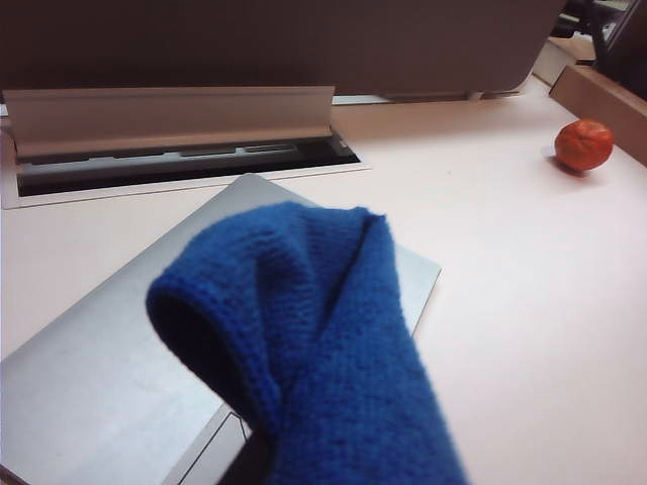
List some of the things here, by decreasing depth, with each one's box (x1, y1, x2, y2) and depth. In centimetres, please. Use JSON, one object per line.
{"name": "cardboard box", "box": [550, 66, 647, 167], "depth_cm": 85.8}
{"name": "silver laptop", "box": [1, 175, 440, 485], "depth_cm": 28.5}

